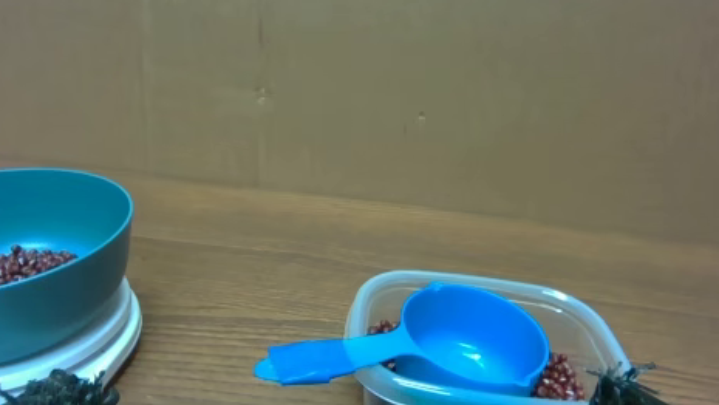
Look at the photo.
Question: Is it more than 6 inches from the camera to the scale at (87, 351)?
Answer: Yes

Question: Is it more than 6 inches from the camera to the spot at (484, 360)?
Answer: Yes

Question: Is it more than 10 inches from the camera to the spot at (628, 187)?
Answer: Yes

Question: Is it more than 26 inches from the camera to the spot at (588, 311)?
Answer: No

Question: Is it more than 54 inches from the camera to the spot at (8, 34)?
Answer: No

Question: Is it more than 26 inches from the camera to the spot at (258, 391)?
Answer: No

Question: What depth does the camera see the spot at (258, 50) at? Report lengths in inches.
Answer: The depth is 22.5 inches.

